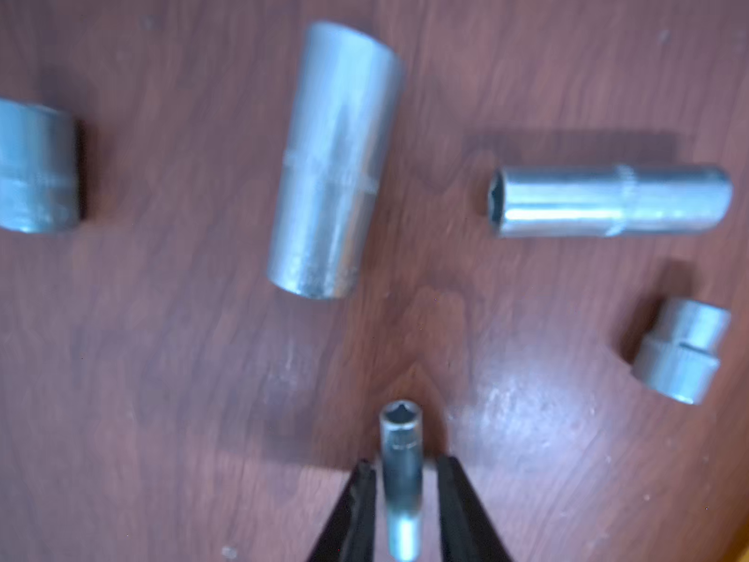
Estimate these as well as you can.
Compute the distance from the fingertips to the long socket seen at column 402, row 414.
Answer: ~0.7 inches.
